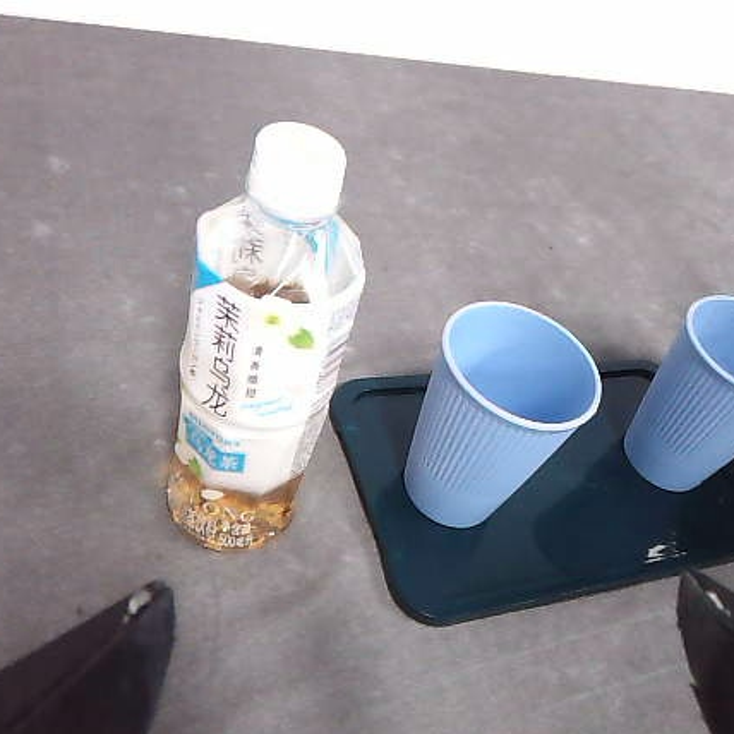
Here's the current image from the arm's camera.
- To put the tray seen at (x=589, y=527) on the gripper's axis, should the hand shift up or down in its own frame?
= down
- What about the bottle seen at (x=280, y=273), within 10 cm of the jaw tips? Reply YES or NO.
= NO.
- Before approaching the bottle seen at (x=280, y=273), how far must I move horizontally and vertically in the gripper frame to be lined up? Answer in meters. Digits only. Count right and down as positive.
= (-0.051, -0.022)
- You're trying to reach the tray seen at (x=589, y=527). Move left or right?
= right
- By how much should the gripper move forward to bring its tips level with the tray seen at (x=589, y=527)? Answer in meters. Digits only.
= 0.302
